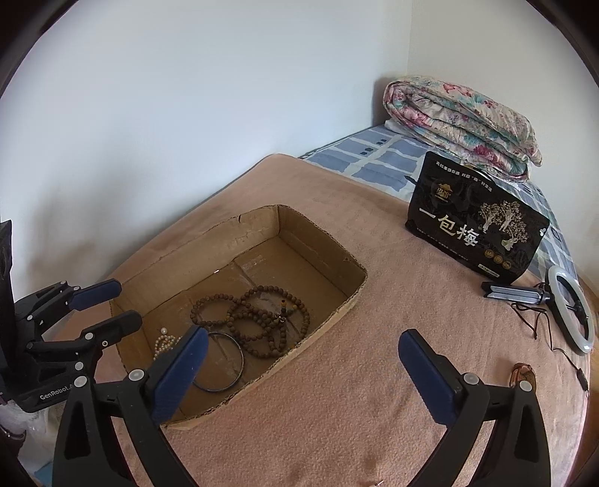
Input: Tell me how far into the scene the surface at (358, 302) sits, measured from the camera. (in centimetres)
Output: 28.4 cm
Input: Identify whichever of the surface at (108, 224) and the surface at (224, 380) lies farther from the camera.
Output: the surface at (108, 224)
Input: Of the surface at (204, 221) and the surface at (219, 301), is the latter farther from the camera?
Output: nope
